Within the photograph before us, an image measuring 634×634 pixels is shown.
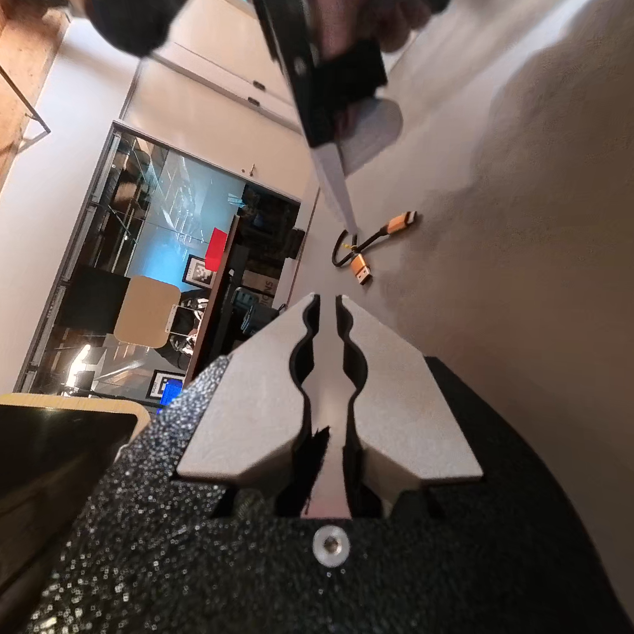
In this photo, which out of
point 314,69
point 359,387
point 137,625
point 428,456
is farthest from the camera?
point 314,69

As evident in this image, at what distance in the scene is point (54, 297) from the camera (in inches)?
133.81

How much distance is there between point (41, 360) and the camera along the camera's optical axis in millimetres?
3372

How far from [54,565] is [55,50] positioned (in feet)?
16.431

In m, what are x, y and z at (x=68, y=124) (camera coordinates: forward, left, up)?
(3.519, 2.618, 2.020)

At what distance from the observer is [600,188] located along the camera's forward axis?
109 mm

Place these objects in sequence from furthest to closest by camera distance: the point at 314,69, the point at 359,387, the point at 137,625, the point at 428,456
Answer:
the point at 314,69 > the point at 359,387 > the point at 428,456 > the point at 137,625

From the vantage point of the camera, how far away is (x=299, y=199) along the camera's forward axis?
4.260m

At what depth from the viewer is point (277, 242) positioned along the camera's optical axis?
4.327 m

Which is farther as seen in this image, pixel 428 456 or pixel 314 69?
pixel 314 69

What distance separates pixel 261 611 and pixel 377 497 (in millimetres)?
145

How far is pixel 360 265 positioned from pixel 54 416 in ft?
1.521

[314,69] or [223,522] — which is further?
[314,69]

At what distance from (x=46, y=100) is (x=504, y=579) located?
4.990m

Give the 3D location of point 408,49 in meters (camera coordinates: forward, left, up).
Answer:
(0.348, -0.101, 0.288)

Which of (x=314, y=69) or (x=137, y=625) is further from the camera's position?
(x=314, y=69)

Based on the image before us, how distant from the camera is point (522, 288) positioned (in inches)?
4.96

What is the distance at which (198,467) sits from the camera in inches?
2.53

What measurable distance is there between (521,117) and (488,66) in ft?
0.224

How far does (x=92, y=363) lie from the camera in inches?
59.70

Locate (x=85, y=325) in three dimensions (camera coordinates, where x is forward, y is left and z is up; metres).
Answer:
(1.465, 1.044, -0.048)

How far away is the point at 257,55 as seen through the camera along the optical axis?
167.02 inches

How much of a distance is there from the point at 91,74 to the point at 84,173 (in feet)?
3.630
